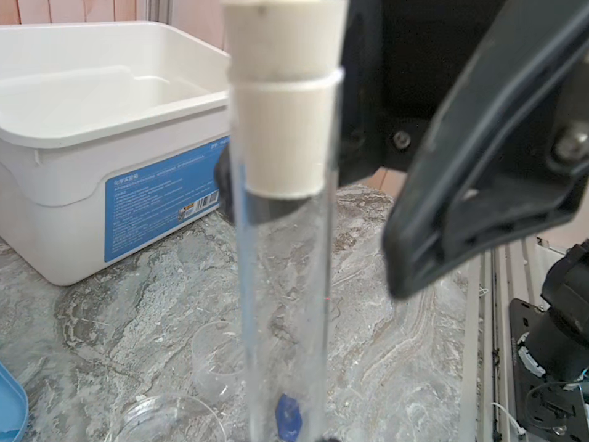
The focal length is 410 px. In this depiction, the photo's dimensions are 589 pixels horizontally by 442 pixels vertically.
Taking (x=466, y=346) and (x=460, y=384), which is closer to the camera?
(x=460, y=384)

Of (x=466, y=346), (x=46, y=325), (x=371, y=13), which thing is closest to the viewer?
(x=371, y=13)

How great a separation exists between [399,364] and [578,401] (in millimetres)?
201

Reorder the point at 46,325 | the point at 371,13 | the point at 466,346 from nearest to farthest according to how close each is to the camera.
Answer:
the point at 371,13, the point at 46,325, the point at 466,346

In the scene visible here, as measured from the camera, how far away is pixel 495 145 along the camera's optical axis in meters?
0.078

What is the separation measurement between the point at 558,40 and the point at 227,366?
1.205ft

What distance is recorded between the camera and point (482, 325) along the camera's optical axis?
1.728 ft

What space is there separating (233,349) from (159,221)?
164mm

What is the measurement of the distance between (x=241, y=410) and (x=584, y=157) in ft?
1.074

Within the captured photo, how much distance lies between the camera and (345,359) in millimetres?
430

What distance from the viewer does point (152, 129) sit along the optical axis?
38.4 centimetres

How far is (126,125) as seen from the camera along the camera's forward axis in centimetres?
34.5

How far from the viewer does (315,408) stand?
3.12 inches

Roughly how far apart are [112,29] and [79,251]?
1.008ft

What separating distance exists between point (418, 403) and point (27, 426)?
0.342 metres

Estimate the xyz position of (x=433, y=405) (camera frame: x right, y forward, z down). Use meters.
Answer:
(0.138, 0.414, 0.172)

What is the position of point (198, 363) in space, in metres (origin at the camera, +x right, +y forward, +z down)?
(-0.090, 0.384, 0.125)

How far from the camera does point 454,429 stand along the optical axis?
1.305ft

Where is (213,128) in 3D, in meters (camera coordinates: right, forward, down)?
(-0.092, 0.466, -0.096)

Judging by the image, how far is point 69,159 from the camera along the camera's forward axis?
1.074 ft

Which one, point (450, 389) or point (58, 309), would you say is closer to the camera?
point (58, 309)

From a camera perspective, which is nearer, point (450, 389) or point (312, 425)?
point (312, 425)

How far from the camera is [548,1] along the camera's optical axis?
81 mm
